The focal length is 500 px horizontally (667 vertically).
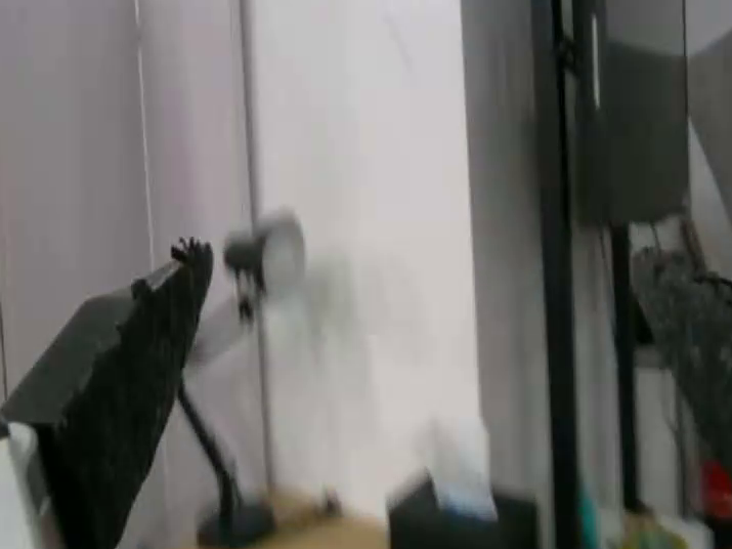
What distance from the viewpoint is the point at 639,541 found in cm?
93.5

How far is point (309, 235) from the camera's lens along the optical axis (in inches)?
40.57

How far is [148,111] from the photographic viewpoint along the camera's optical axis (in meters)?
1.248

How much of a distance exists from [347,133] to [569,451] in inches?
22.68

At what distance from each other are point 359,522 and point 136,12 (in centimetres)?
103.8

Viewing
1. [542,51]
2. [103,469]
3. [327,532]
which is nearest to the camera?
[103,469]

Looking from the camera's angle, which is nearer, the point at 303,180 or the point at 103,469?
the point at 103,469

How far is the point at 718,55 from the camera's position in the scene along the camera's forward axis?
1336mm

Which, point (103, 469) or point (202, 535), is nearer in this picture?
point (103, 469)

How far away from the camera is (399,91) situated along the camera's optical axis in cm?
85.7

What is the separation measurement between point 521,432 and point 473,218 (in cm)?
32.3

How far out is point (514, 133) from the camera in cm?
89.3

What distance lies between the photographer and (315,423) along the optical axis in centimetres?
105.4

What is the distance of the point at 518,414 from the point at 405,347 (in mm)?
224

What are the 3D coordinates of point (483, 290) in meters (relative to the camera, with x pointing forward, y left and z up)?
(0.817, -0.195, -0.019)

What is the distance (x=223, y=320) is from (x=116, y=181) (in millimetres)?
436

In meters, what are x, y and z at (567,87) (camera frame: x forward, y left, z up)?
(0.802, -0.333, 0.231)

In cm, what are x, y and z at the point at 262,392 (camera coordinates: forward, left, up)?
(112.7, 23.1, -19.8)

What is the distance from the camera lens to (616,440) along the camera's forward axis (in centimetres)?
125.6

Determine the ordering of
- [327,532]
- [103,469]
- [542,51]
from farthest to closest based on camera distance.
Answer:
[327,532] > [542,51] > [103,469]

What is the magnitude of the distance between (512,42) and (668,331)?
0.874m

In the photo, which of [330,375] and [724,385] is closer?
[724,385]

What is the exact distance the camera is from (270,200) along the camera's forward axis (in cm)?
109.7
